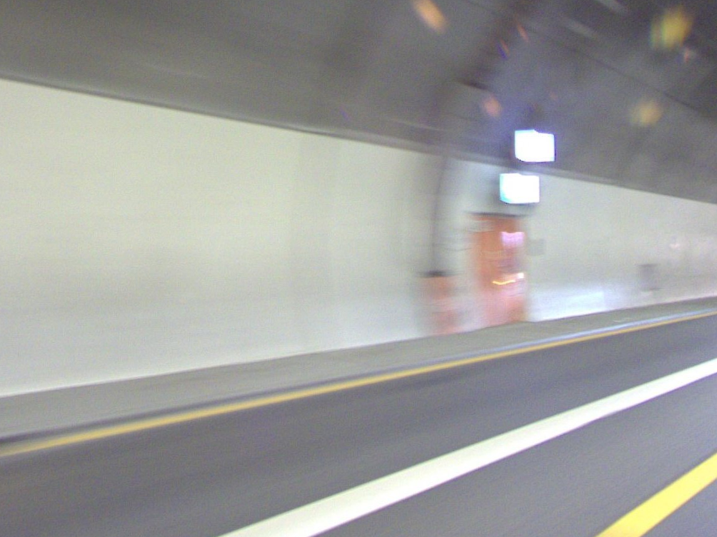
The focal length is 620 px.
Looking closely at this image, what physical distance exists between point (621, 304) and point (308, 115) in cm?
1120

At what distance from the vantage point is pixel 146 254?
7.01 m

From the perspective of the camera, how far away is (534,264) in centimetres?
1370

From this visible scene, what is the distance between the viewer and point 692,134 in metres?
17.5

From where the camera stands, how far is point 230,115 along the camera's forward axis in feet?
24.7

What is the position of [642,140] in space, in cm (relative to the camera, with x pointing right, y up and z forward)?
(674, 300, 1580)

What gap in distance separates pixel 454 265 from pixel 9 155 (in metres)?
7.81

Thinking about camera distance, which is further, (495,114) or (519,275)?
(519,275)

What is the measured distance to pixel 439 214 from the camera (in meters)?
10.9

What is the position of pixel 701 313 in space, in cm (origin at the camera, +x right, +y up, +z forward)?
(803, -99, 1595)

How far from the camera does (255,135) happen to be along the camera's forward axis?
25.9 ft

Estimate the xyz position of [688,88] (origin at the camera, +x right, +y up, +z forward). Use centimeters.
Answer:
(759, 405, 1539)

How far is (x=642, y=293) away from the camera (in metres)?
17.6

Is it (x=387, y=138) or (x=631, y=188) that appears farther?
(x=631, y=188)

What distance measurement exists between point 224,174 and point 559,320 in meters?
8.33

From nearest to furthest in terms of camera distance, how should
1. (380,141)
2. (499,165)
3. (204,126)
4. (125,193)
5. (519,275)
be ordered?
(125,193) → (204,126) → (380,141) → (499,165) → (519,275)

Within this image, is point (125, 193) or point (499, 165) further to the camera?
point (499, 165)

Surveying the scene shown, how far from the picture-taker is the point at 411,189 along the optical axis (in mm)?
10472

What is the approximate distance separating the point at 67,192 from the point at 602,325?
9825 millimetres

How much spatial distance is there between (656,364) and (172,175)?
6.73 m

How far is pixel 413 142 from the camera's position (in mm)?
10133

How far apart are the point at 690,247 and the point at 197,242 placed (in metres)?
18.1

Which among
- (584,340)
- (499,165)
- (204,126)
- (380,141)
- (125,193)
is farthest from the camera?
(499,165)
